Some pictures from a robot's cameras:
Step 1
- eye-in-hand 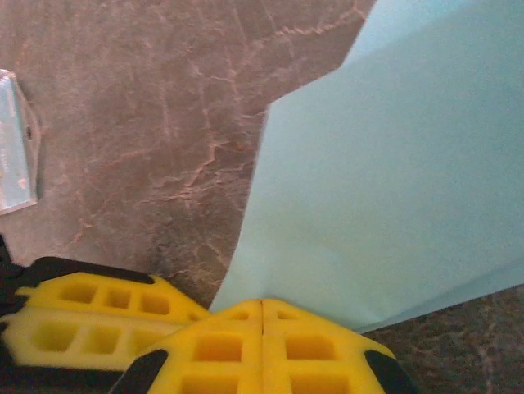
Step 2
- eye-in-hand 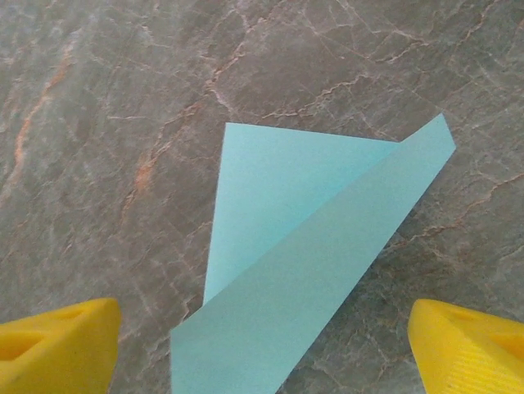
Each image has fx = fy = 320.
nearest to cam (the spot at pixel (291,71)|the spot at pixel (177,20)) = the spot at pixel (291,71)
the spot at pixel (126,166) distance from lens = 182 mm
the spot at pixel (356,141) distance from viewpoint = 133 mm
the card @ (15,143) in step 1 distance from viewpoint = 205 mm
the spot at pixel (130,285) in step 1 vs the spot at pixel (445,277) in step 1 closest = the spot at pixel (445,277) in step 1
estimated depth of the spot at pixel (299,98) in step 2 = 144 mm
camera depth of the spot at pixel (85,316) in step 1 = 90 mm
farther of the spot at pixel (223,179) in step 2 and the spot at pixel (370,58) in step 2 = the spot at pixel (223,179) in step 2
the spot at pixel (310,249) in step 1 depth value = 83 mm
